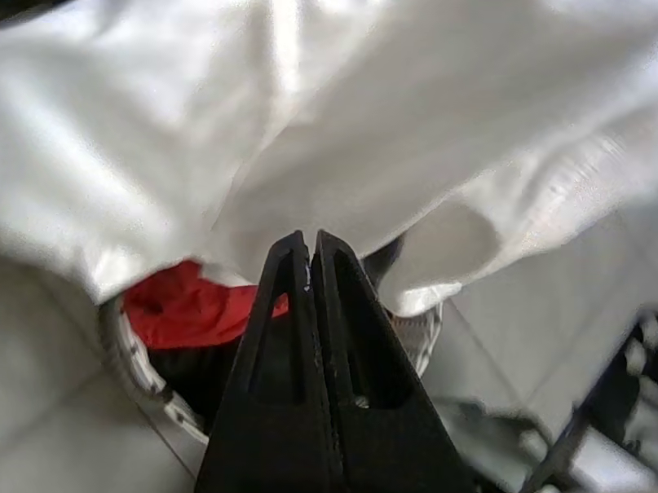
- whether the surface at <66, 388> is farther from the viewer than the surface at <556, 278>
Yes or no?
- No.
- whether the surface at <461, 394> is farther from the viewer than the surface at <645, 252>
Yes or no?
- No.
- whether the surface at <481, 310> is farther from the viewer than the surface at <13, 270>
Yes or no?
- Yes.
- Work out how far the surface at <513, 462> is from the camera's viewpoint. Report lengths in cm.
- Maybe 79.0 centimetres.
